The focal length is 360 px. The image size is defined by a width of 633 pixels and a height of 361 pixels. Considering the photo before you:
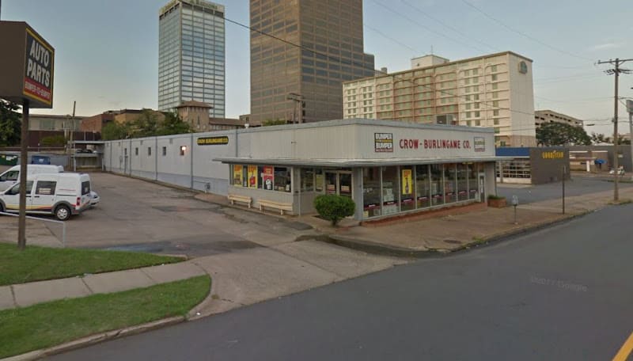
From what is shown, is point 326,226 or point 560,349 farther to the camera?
point 326,226

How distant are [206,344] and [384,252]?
783cm

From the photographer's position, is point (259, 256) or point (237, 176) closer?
point (259, 256)

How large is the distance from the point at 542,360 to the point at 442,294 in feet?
9.44

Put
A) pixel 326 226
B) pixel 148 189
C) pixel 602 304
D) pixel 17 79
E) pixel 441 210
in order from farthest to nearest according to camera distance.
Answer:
pixel 148 189, pixel 441 210, pixel 326 226, pixel 17 79, pixel 602 304

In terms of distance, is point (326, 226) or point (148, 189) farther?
point (148, 189)

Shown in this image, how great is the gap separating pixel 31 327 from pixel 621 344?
896cm

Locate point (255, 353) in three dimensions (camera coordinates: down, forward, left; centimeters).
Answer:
(248, 513, 88)

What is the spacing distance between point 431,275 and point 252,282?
15.0 feet

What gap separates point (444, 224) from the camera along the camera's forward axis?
17.2m

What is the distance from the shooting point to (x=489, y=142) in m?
25.2

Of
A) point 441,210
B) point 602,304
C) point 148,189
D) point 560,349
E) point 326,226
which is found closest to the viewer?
point 560,349

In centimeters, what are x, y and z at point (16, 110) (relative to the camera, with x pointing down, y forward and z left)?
(-709, 3628, 3041)

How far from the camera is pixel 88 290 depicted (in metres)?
7.45

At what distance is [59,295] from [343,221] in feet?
38.1

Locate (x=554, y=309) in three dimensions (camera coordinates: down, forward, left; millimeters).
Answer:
(2441, 6801, -4514)

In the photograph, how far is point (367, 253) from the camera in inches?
475

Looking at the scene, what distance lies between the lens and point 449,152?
71.1ft

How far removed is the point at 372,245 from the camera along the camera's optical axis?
41.8 ft

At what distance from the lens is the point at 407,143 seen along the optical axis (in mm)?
18828

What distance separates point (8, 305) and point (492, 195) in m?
25.1

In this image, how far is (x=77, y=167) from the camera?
5322 cm

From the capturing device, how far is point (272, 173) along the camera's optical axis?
20.0m
